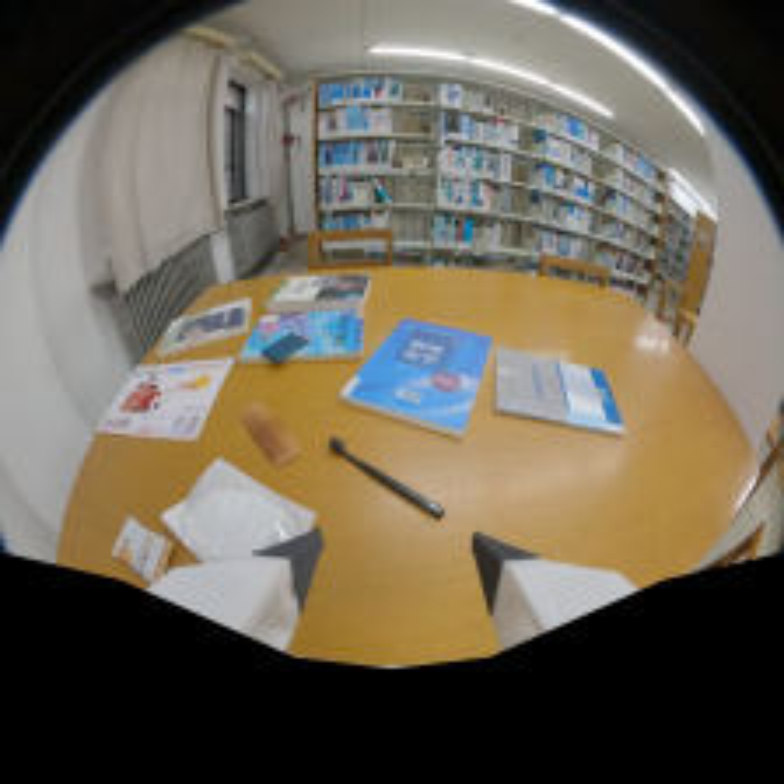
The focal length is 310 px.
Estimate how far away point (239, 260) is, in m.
2.70
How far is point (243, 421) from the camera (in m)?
0.46
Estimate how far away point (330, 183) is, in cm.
198.0
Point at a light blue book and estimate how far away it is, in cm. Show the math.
Location: (428, 376)
Edges: (374, 357), (478, 389)
Size in pixels = √((478 − 374)² + (389 − 357)²) = 109 px
True size ≈ 19.7 cm
Distance from the camera = focal length × true size ÷ size in pixels = 310 × 19.7 ÷ 109 = 56.0 cm
